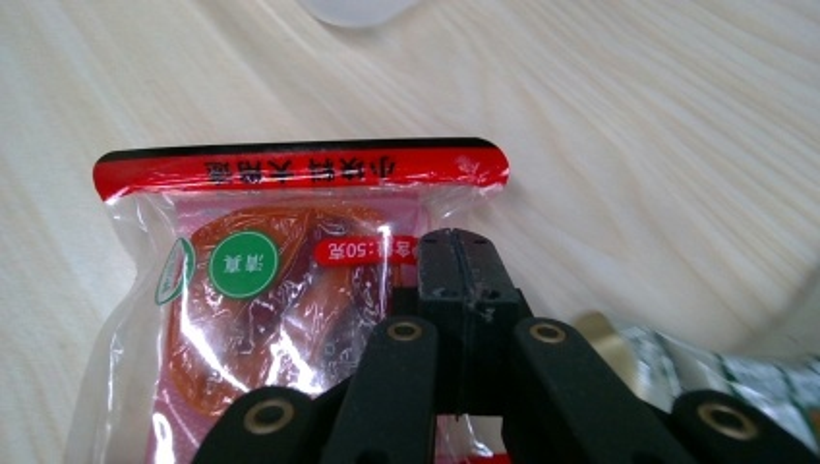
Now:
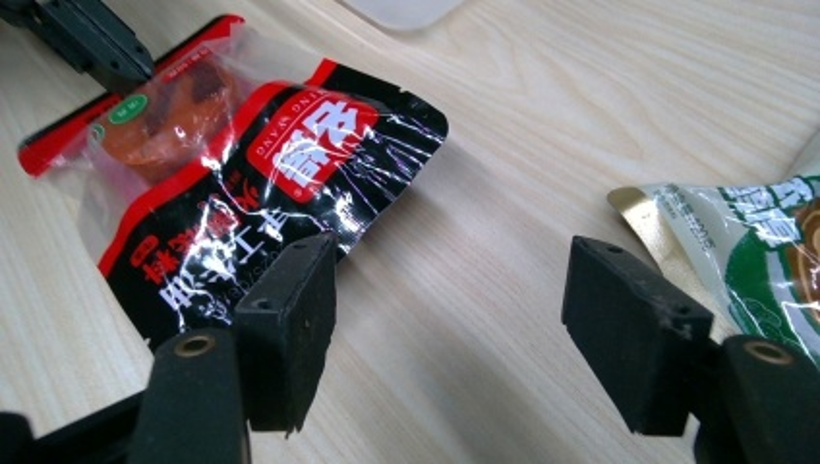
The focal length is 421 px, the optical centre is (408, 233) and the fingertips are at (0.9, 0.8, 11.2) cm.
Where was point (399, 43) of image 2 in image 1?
[338, 43]
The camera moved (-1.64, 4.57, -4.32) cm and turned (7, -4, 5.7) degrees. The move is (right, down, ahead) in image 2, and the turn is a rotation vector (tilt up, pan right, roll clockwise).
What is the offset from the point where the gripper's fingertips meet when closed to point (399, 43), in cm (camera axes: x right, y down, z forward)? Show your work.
In image 1: (338, 43)
Lens distortion: small
With the camera's turn undone = (338, 43) rotated by (-7, 4, -5.7) degrees = (355, 109)
Parallax in y = 109 − 43 = 66 px
Pixels from centre = 109 − 233 = -124 px
Depth = (focal length × move down − pixels from centre × move ahead) ÷ parallax = (421 × 4.57 − (-124) × (-4.32)) ÷ 66 = (1923.97 − 535.68) ÷ 66 = 1388.29 ÷ 66 = 21.0 cm
Right of the camera = (x − centre x) × depth ÷ focal length = (399 − 408) × 21.0 ÷ 421 = -0.4 cm
Down from the camera = (y − centre y) × depth ÷ focal length = (43 − 233) × 21.0 ÷ 421 = -9.5 cm
Offset = (right, down, depth) − fingertips = (-0.4, -9.5, 21.0) − (0.9, 0.8, 11.2) = (-1.3, -10.3, 9.8) cm
Between the fingers? no
